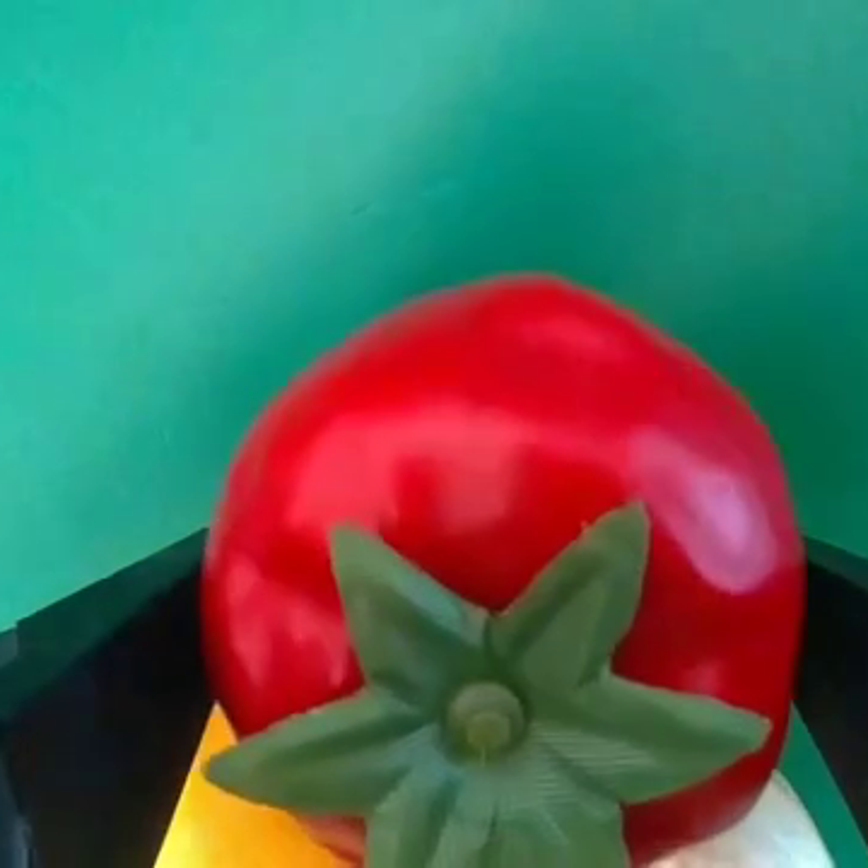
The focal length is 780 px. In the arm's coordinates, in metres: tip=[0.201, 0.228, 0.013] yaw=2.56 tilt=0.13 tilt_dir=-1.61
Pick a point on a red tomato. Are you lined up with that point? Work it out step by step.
Red tomato: pixel (493, 555)
Where the gripper would land: (500, 578)
Gap right in the image ≈ -0.002 m
Gap up in the image ≈ 0.019 m
Image right, in the arm's axes = (cos(yaw), sin(yaw)) = (cos(2.56), sin(2.56)) = (-0.836, 0.549)
Image up, in the arm's axes = (-sin(yaw), cos(yaw)) = (-0.549, -0.836)
Move = gap right * image right + gap up * image up = -0.002 * (-0.836, 0.549) + 0.019 * (-0.549, -0.836) = (-0.009, -0.017) m
Target = tip + move = (0.201, 0.228) + (-0.009, -0.017) = (0.192, 0.211) m
Distance to move = sqrt((-0.009)^2 + (-0.017)^2) = 0.019 m
Lined up (within 0.02 m)? 0.019 < 0.02, so yes
